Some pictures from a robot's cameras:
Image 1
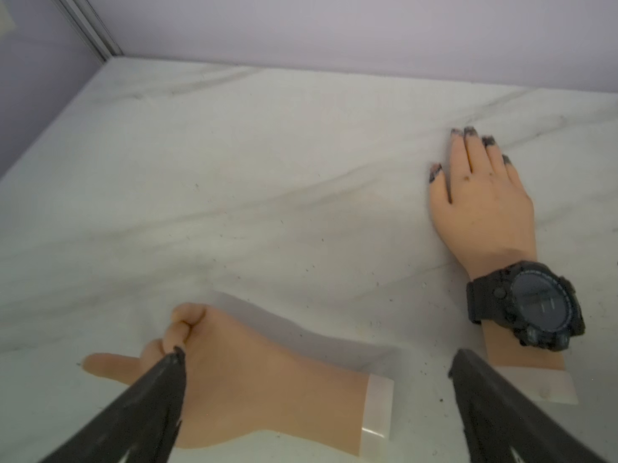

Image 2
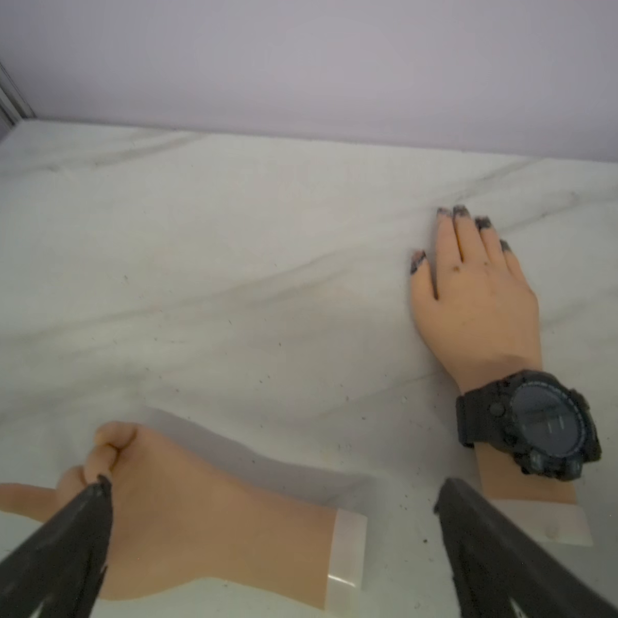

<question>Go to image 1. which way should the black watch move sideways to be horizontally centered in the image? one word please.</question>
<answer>Left</answer>
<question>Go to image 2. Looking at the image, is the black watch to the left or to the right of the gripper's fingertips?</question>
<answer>Right</answer>
